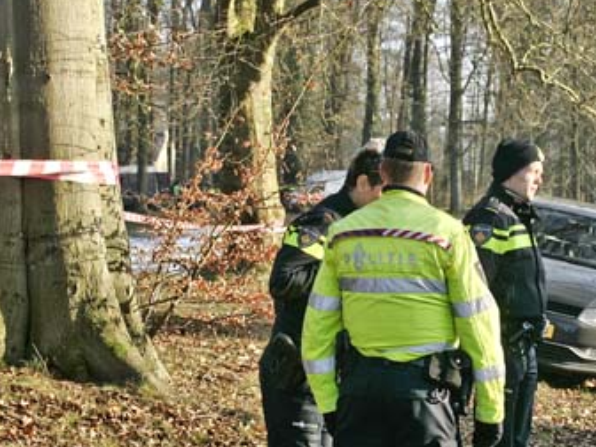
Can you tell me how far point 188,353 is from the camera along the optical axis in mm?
11785

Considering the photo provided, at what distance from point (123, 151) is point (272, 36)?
3657 cm

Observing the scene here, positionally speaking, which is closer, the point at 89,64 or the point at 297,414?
the point at 297,414

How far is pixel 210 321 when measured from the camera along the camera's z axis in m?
13.4

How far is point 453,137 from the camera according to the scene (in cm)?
4362

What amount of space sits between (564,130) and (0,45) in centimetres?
2837

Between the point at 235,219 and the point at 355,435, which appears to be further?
the point at 235,219

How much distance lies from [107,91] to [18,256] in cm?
120

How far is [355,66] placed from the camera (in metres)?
35.9

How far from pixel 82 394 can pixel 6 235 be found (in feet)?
3.68

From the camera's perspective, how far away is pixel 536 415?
11530 millimetres

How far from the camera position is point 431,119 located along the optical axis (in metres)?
54.8

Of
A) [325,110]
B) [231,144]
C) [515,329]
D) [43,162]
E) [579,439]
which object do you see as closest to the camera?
[515,329]

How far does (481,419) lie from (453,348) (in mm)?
333

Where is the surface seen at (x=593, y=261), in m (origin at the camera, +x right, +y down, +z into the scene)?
(2.89, 0.37, 14.07)

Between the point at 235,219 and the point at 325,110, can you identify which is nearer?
the point at 235,219

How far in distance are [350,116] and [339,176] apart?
1136 cm

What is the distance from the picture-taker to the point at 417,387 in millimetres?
5471

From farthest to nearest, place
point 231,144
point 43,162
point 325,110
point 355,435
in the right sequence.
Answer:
point 325,110
point 231,144
point 43,162
point 355,435

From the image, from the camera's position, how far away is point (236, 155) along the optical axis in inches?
734

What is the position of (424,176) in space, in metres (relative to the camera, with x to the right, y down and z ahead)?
(0.50, -0.19, 5.72)

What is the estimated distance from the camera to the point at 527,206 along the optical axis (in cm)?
758

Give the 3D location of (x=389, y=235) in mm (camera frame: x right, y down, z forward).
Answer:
(347, 44, 5528)
